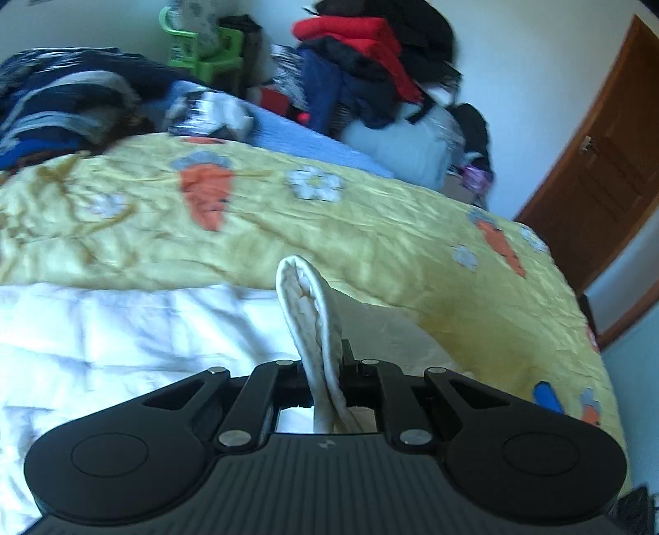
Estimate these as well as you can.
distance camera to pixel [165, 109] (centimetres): 58.2
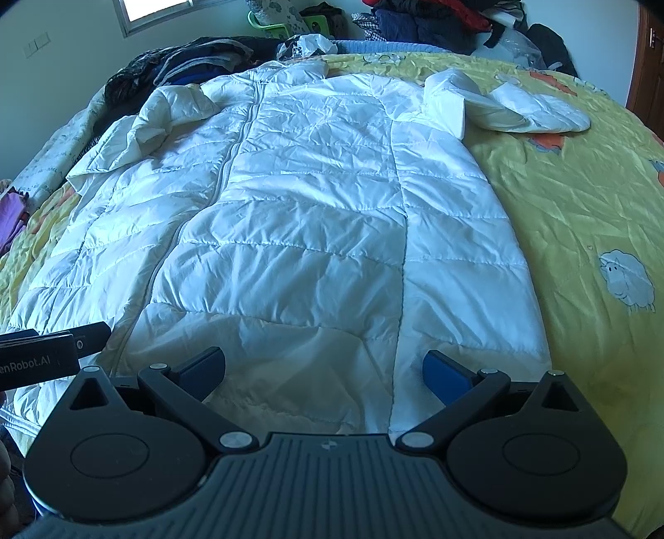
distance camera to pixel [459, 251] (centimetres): 18.9
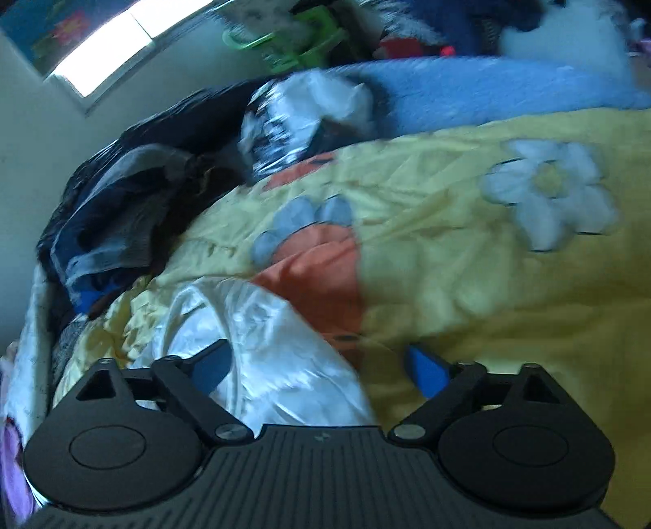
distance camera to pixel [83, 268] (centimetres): 27.4
